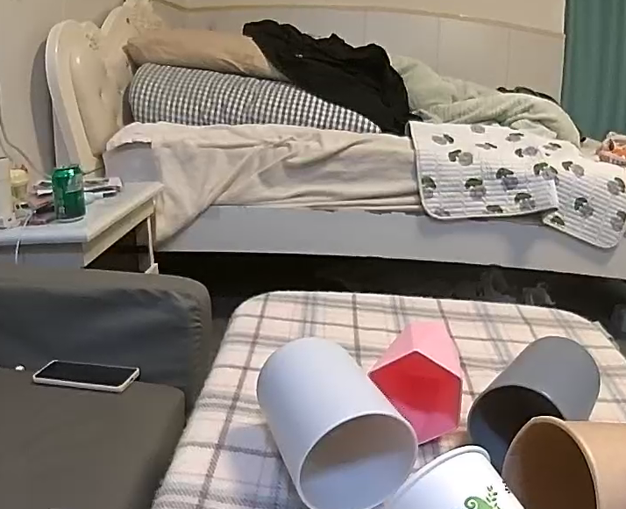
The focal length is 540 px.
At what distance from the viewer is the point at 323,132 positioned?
1.538m

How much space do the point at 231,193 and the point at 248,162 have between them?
0.323 ft

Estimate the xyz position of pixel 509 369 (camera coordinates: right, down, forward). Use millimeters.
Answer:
(128, 71, 329)

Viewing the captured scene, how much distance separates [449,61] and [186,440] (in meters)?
2.850

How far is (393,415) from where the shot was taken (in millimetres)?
269

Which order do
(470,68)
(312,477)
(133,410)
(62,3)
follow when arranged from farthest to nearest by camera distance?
(470,68) → (62,3) → (133,410) → (312,477)

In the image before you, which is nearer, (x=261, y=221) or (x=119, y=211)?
(x=119, y=211)

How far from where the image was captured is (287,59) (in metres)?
1.732

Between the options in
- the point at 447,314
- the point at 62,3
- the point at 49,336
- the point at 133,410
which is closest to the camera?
the point at 447,314

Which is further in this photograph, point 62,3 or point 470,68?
point 470,68

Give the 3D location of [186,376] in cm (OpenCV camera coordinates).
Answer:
(-19.6, 18.3, 80.1)

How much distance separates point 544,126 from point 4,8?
1.708 metres

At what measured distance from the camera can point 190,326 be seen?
788 mm

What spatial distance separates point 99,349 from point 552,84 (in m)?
2.865

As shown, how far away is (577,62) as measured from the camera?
2761mm

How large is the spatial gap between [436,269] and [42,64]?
1361mm

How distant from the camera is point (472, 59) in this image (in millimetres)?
2778

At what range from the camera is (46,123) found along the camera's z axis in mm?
1456

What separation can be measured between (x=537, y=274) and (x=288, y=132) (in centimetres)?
93.3

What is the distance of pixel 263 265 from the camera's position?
5.503 feet

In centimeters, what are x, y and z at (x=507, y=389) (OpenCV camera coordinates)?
(12.3, 8.1, 31.8)

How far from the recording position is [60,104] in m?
1.391
